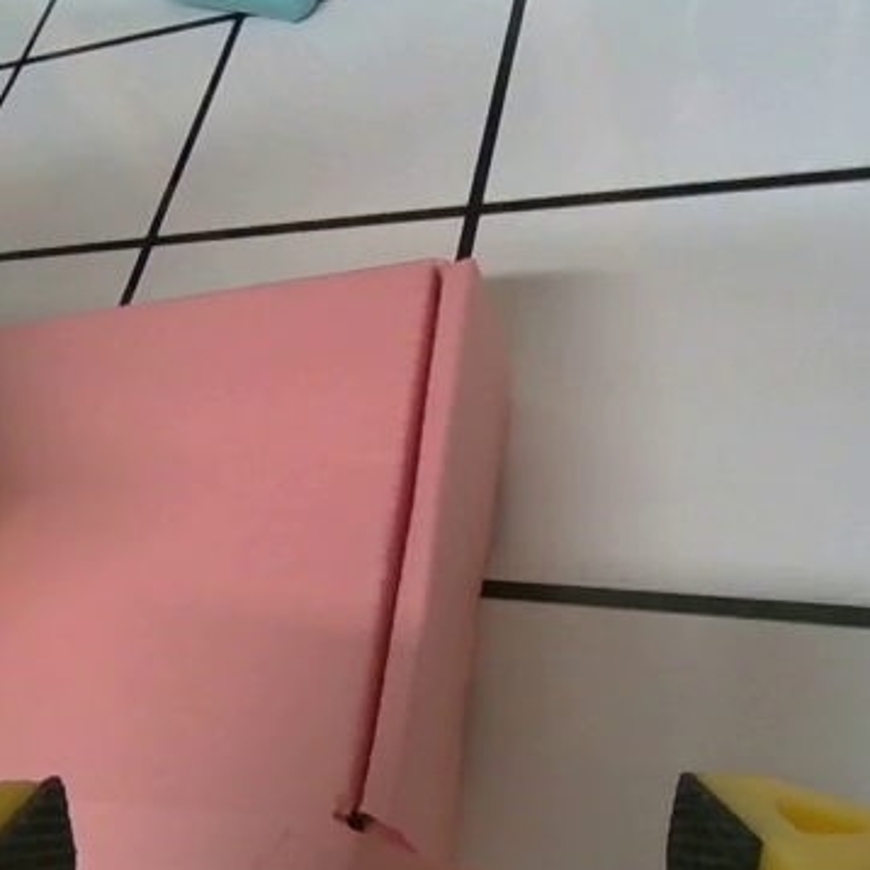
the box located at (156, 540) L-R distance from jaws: Left by 3.6 cm
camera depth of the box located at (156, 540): 17.2 cm
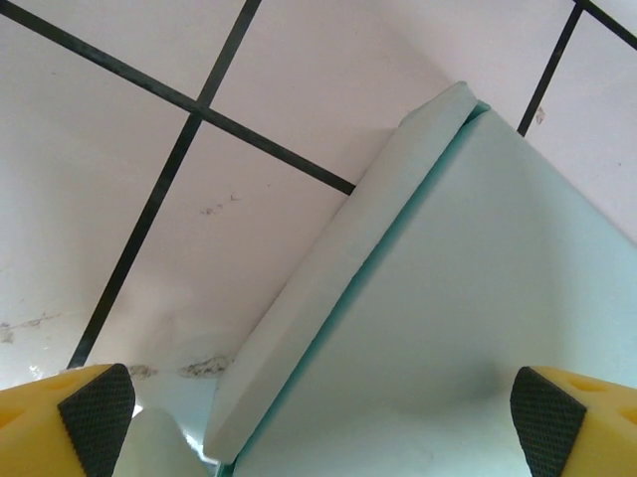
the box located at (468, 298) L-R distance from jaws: Right by 3.4 cm
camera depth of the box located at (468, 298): 9.3 cm
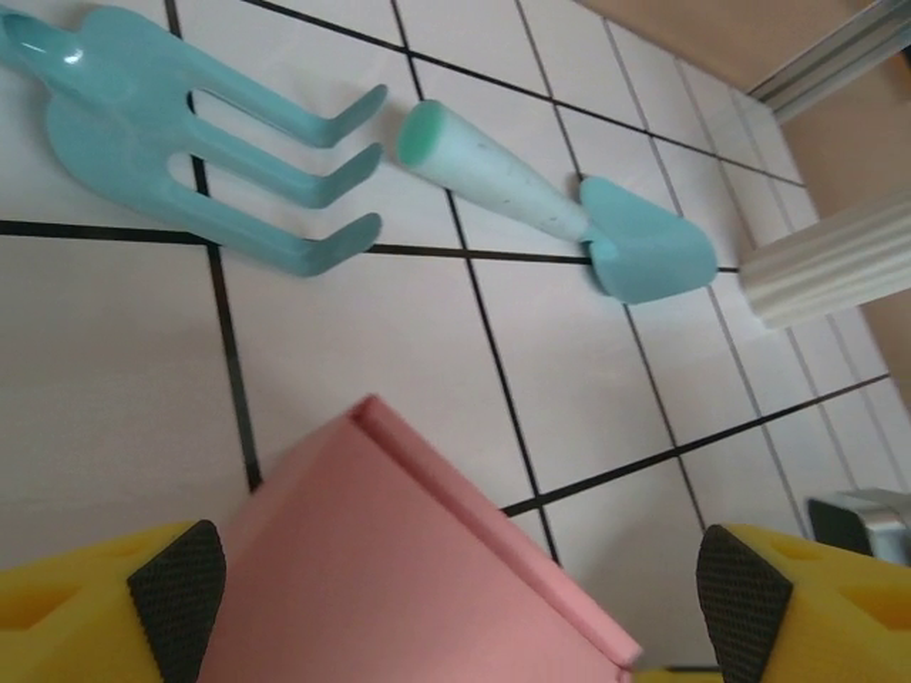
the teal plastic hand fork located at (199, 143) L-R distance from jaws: Left by 7.8 cm
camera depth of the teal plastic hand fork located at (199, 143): 16.8 cm
